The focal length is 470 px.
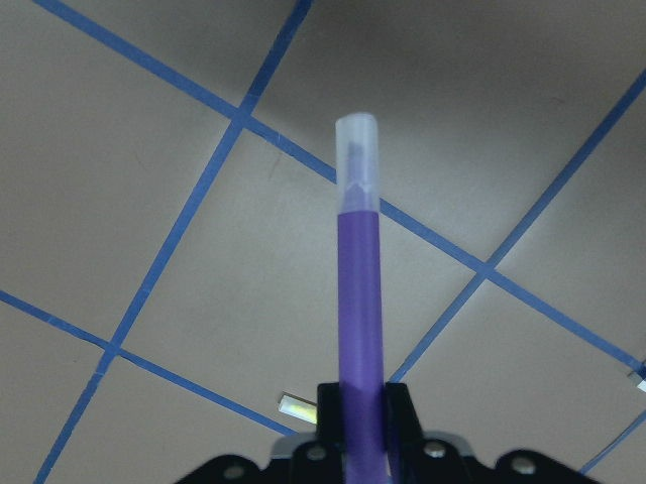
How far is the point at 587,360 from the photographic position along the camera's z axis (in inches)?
17.13

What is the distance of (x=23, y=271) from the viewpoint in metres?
0.39

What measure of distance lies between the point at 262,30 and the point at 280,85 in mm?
38

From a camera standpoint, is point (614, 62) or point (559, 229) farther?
point (559, 229)

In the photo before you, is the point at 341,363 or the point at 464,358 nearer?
the point at 341,363

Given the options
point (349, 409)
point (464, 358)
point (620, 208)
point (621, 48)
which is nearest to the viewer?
point (349, 409)

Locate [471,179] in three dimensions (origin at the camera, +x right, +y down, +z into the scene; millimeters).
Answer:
(115, -51, 370)

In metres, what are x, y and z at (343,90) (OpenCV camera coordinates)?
(0.013, -0.113, 0.343)

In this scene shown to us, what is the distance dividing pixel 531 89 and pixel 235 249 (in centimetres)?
25.9

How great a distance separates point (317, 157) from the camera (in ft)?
1.18

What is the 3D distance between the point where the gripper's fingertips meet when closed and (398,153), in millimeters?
242

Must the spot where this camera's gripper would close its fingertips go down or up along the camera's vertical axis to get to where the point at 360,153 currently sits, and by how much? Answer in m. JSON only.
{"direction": "up", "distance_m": 0.091}

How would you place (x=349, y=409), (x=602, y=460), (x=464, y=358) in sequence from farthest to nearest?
(x=602, y=460)
(x=464, y=358)
(x=349, y=409)

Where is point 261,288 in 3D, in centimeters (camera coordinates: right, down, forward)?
(-5.5, 3.9, 40.2)

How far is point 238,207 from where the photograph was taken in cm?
37.5

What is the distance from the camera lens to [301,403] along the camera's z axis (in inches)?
17.47

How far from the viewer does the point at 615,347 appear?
430mm

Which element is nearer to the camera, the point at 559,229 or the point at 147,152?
the point at 147,152

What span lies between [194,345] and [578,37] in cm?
39.3

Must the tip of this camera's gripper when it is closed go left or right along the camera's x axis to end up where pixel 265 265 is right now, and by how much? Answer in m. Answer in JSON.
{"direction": "left", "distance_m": 0.063}

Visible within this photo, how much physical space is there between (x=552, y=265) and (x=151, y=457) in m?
0.42

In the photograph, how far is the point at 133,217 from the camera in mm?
377

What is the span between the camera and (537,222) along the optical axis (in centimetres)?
38.4

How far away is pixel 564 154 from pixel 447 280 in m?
0.14

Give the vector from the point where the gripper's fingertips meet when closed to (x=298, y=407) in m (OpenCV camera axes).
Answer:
(-0.039, 0.098, 0.284)

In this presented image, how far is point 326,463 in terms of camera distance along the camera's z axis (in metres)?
0.11

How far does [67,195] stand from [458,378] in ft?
1.23
